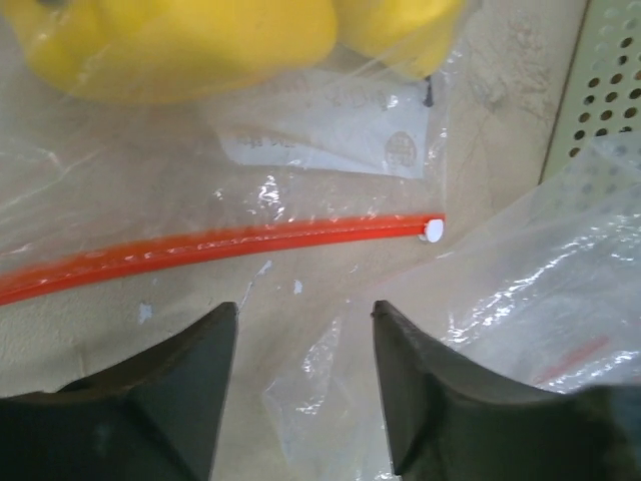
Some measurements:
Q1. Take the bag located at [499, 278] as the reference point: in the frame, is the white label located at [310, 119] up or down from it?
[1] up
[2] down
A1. 1

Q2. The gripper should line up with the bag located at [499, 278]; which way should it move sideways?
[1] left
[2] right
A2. 2

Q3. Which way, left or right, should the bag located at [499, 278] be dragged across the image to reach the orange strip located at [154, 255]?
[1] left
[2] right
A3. 1

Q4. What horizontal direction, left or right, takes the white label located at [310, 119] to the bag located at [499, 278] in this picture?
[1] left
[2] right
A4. 2

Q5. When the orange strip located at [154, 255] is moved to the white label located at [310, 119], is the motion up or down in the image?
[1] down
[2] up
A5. 2

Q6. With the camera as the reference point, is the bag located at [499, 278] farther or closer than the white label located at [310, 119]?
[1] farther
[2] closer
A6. 1

